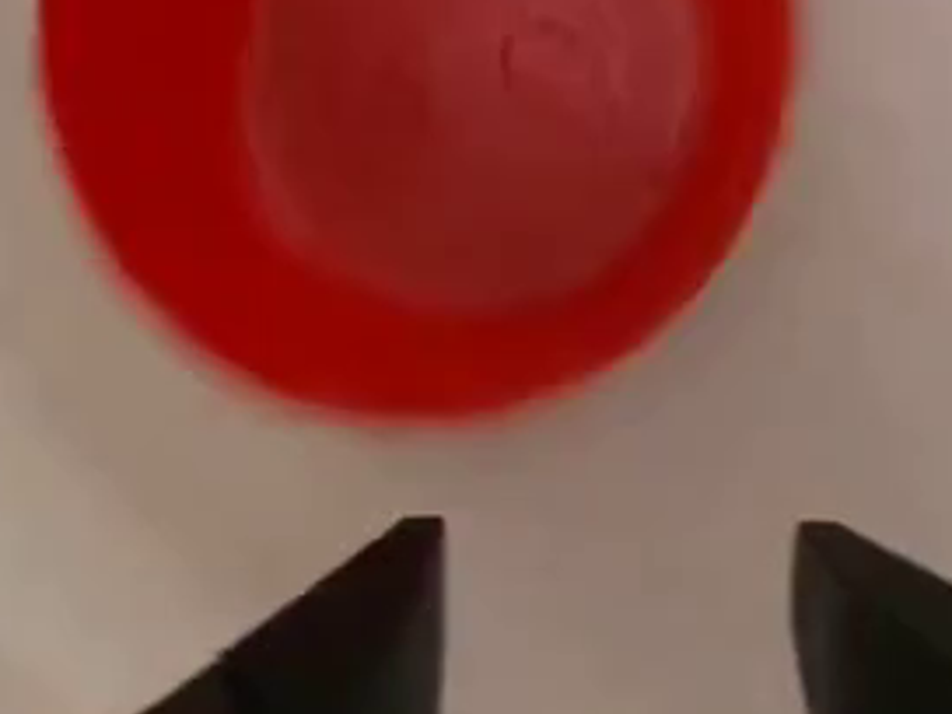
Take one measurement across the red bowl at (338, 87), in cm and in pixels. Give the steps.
Physical size ≈ 12.1 cm
Edge pixels: (47, 87), (785, 87)
Size in pixels = 785 - 47 = 738 px
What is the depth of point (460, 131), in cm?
21.2
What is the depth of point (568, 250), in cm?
21.0
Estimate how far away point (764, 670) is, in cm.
21.3
